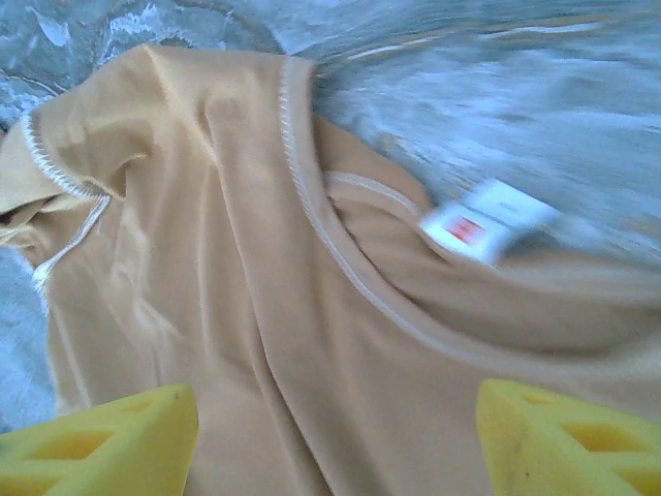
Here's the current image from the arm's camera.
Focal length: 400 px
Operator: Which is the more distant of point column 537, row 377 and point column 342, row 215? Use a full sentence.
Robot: Seen from the camera, of point column 537, row 377 and point column 342, row 215 the further one is point column 342, row 215.
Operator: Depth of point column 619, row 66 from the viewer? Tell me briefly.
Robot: From the lens, point column 619, row 66 is about 13cm away.
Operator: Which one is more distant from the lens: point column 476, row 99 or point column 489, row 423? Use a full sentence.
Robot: Between point column 489, row 423 and point column 476, row 99, the one that lies farther from the camera is point column 476, row 99.
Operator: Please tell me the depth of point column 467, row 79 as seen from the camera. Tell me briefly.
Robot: Measured from the camera, point column 467, row 79 is 15cm away.
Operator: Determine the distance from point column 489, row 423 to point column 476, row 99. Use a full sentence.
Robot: Going straight from point column 489, row 423 to point column 476, row 99 covers 11cm.
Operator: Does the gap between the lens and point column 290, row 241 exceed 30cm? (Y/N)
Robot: N
